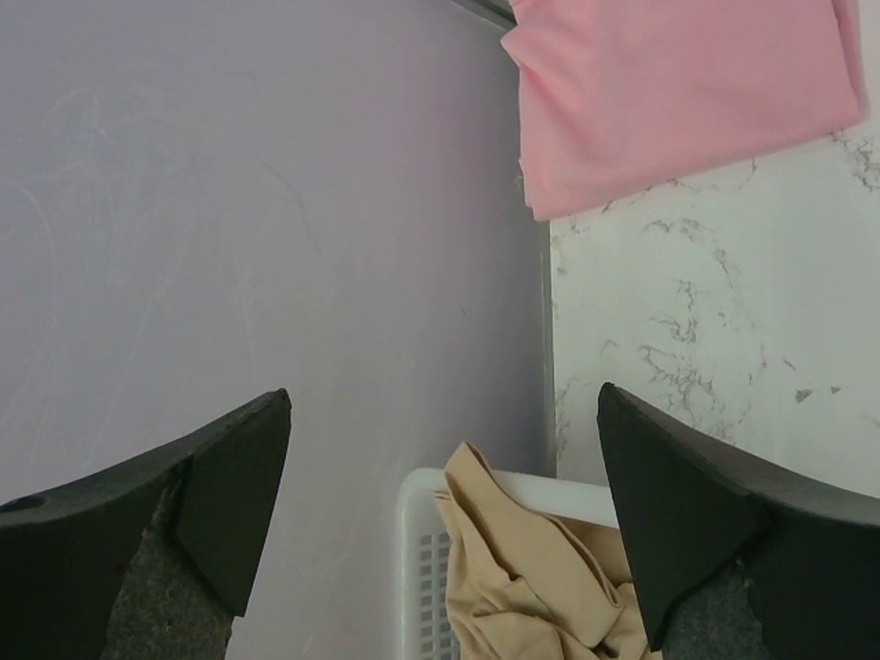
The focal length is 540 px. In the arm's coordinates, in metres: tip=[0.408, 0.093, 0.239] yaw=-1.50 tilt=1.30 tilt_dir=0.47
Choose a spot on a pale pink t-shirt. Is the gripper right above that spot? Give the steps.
Pale pink t-shirt: pixel (646, 92)
Where the gripper would land: (795, 418)
Offset right in the image ≈ -0.043 m
Offset up in the image ≈ 0.200 m
Image right, in the arm's axes = (cos(yaw), sin(yaw)) = (cos(-1.50), sin(-1.50)) = (0.071, -0.997)
Image up, in the arm's axes = (-sin(yaw), cos(yaw)) = (0.997, 0.071)
Move = offset right × image right + offset up × image up = -0.043 × (0.071, -0.997) + 0.200 × (0.997, 0.071) = (0.196, 0.057) m
New position = tip + move = (0.408, 0.093) + (0.196, 0.057) = (0.604, 0.150) m
Length of the move = √(0.196² + 0.057²) = 0.204 m
Lined up (within 0.02 m)? 0.204 ≥ 0.02, so no
